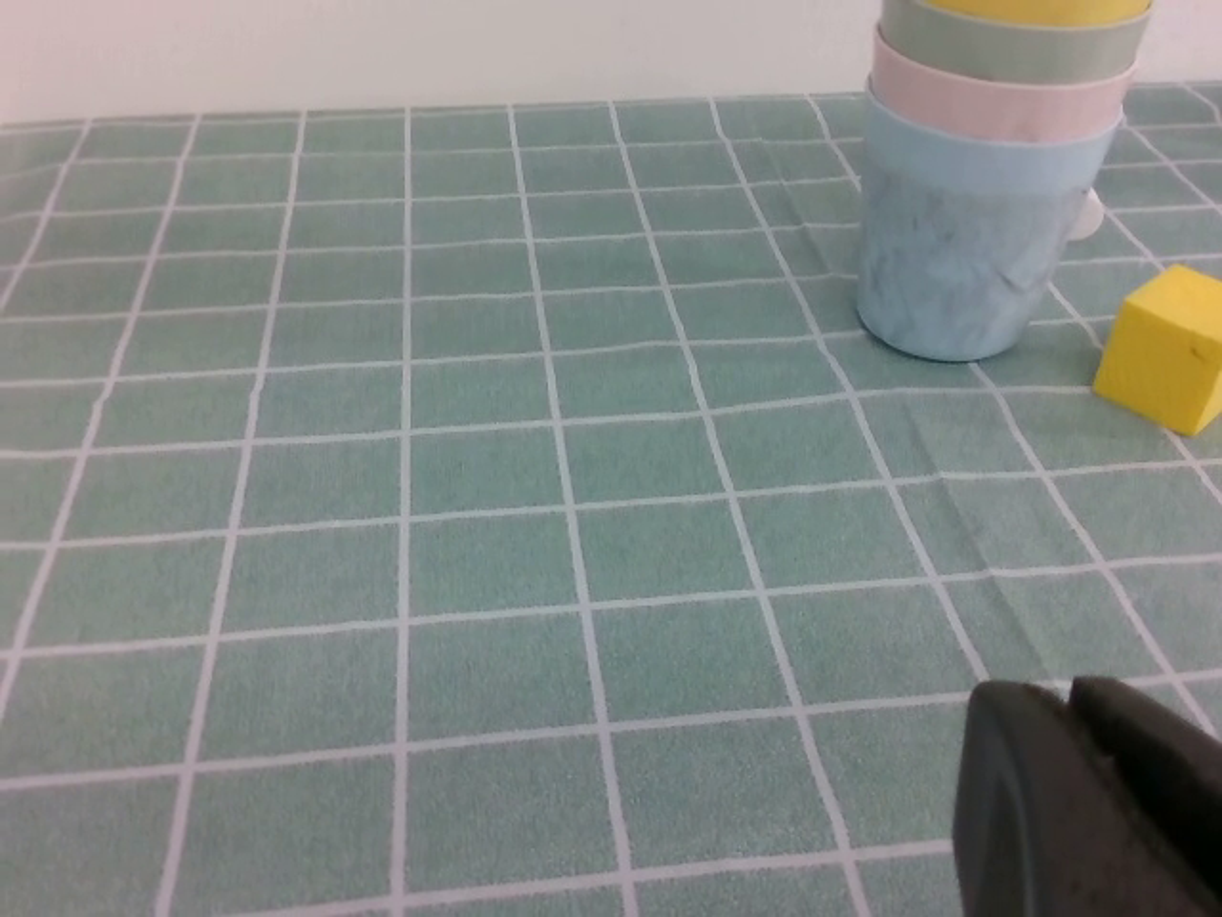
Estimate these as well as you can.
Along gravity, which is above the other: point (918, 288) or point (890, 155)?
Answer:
Point (890, 155).
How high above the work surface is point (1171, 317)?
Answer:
36 mm.
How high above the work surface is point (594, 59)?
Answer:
20 mm.
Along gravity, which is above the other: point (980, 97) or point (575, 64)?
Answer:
Point (980, 97).
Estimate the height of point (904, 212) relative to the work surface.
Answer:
52 mm.
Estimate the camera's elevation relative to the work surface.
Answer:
226 mm.
